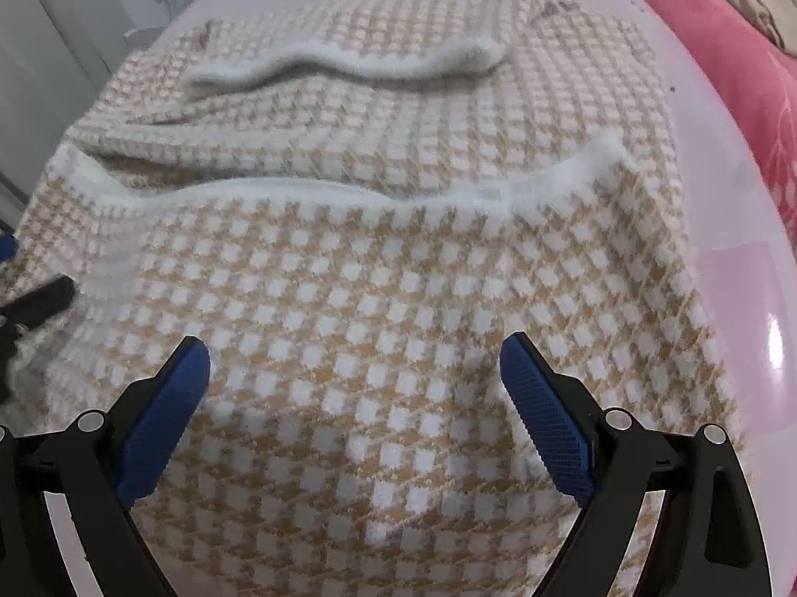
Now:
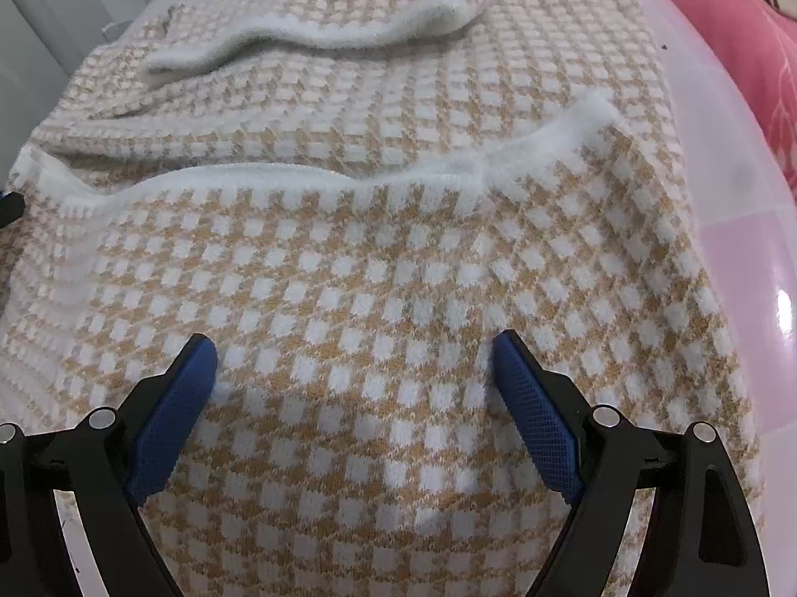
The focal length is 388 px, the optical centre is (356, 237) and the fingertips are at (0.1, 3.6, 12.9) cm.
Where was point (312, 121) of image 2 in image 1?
[356, 145]
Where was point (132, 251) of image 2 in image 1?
[180, 251]
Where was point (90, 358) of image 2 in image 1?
[135, 348]
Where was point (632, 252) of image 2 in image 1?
[634, 273]
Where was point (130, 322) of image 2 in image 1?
[178, 316]
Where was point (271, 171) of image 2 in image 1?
[317, 187]
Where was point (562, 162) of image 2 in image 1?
[576, 194]
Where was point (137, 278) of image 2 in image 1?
[185, 276]
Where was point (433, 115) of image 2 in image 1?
[464, 146]
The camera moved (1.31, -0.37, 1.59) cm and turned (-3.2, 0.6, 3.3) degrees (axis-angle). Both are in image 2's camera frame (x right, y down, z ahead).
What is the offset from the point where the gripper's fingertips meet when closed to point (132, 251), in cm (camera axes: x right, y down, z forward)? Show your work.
Same point in image 1: (180, 251)
Lens distortion: too large to triangulate
Depth by eye ≈ 13.7 cm
Right of the camera ≈ -9.0 cm
Down from the camera ≈ 0.6 cm
From the fingertips = (right, down, depth) - fingertips = (-9.0, 0.6, 13.7) - (0.1, 3.6, 12.9) = (-9.1, -3.0, 0.8) cm
Between the fingers? no
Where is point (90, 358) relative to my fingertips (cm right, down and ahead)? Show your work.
Same point in image 1: (135, 348)
Lens distortion: too large to triangulate
Depth by eye ≈ 11.1 cm
Right of the camera ≈ -9.6 cm
Down from the camera ≈ 4.4 cm
From the fingertips = (right, down, depth) - fingertips = (-9.6, 4.4, 11.1) - (0.1, 3.6, 12.9) = (-9.7, 0.8, -1.8) cm
Between the fingers? no
